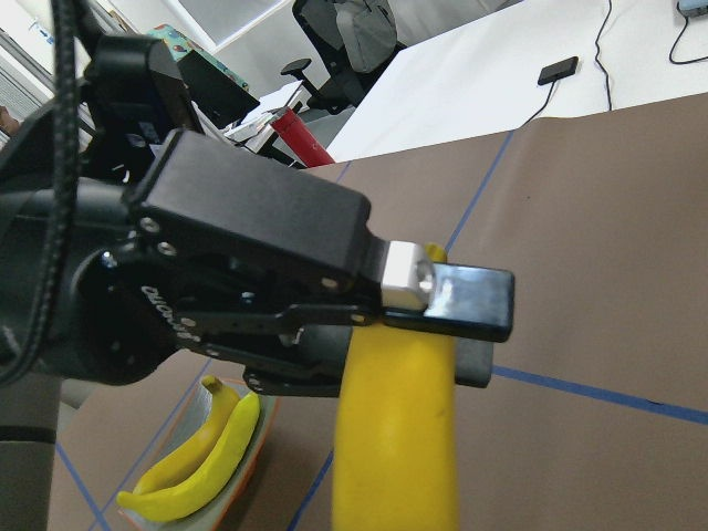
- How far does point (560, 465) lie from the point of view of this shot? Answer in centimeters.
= 43.0
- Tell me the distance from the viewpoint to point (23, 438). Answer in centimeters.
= 25.8
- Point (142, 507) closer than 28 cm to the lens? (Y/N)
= N
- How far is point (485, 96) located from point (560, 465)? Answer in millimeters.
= 912
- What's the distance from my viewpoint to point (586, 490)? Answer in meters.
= 0.405
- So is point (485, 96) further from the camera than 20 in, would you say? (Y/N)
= Y
